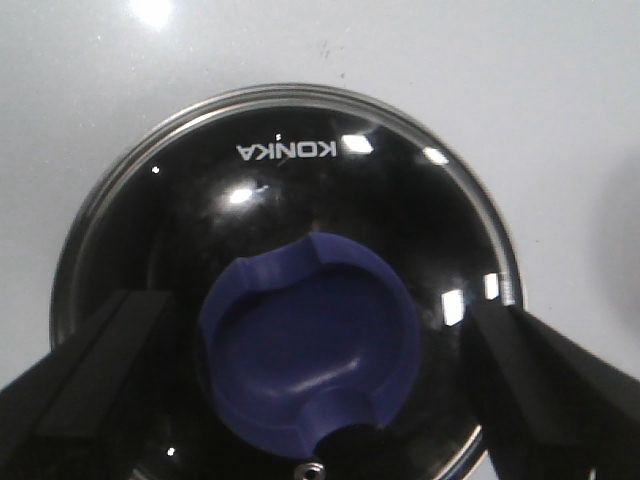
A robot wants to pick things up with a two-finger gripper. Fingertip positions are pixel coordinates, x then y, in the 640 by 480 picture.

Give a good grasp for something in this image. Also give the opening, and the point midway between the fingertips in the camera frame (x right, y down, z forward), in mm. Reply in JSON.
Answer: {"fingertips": [[192, 404], [408, 262]], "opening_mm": 85, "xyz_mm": [-5, 38, 164]}

